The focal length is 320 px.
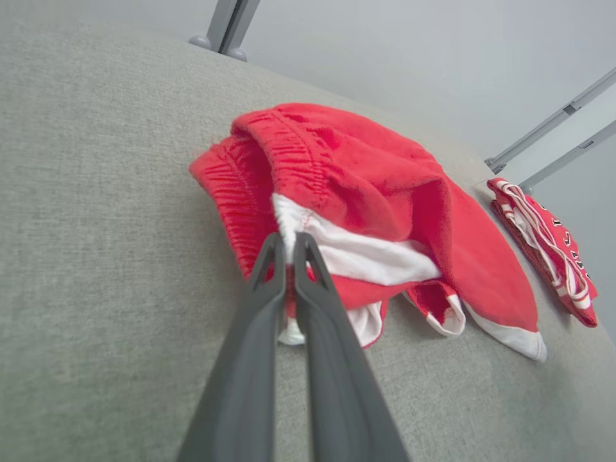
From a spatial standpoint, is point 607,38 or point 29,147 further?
point 607,38

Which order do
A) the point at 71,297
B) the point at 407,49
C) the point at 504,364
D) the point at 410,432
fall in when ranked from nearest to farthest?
the point at 71,297 < the point at 410,432 < the point at 504,364 < the point at 407,49

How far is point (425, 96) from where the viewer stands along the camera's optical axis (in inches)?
31.23

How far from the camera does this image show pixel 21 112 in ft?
0.474

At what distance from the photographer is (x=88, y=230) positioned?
131 mm

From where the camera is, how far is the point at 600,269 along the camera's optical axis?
895mm

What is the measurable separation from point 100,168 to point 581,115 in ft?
4.325

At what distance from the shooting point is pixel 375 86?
720 mm

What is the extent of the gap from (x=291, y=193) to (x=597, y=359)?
0.431 meters

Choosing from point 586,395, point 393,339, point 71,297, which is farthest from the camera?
point 586,395

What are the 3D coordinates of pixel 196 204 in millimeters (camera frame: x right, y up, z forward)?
(-60, 14, 167)

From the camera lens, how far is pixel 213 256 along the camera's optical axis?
156 millimetres

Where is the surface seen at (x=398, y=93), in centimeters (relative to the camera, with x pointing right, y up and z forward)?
(22.2, 33.7, 76.2)

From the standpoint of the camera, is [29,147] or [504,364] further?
[504,364]

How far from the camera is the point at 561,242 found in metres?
0.423

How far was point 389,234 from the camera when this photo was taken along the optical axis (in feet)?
0.470

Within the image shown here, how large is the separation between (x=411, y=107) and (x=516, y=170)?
58.3 cm

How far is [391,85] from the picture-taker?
2.395 ft

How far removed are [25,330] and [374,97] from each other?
0.781 meters

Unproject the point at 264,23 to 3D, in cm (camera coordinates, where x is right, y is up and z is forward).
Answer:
(-7.7, 36.5, 53.2)

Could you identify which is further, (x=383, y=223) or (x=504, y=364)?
(x=504, y=364)

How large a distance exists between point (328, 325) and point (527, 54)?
98.2cm

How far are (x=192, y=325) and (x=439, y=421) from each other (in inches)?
5.88
